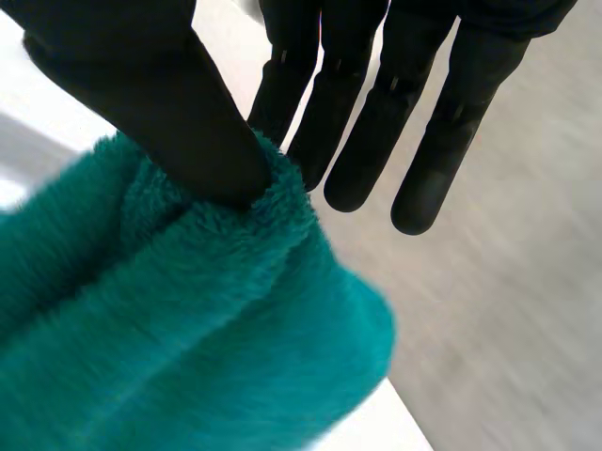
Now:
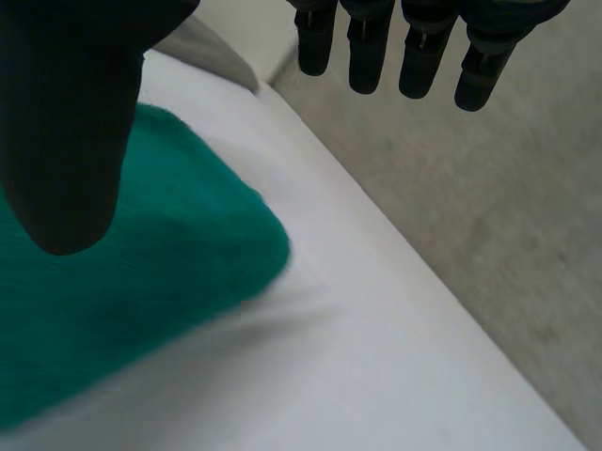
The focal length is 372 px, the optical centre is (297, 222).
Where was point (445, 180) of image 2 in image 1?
[421, 302]
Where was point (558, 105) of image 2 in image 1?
[533, 245]
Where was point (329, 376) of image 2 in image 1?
out of view
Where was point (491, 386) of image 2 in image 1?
out of view
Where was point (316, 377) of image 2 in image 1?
out of view
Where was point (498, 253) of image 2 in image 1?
[471, 390]
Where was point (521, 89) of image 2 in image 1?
[498, 224]
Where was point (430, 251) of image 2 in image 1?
[400, 377]
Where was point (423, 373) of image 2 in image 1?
out of view
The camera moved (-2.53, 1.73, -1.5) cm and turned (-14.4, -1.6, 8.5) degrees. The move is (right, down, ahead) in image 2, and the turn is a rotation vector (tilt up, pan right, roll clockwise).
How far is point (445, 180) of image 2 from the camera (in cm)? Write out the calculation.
Match in image 1: (421, 302)
Lens distortion: small
Without the rotation = (421, 302) rotated by (14.4, 1.6, -8.5) degrees = (434, 188)
Parallax in x = 434 − 445 = -11 px
Pixels from centre = 434 − 297 = 137 px
Depth = (focal length × move right − pixels from centre × move ahead) / parallax = (372 × (-2.53) − 137 × (-1.5)) / (-11) = (-941.16 − (-205.5)) / (-11) = -735.66 / (-11) = 66.9 cm
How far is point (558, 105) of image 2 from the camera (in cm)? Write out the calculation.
Match in image 1: (533, 245)
Lens distortion: small
Without the rotation = (533, 245) rotated by (14.4, 1.6, -8.5) degrees = (549, 112)
Parallax in x = 549 − 558 = -9 px, too small to triangulate
Depth by eye ≈ 57.4 cm
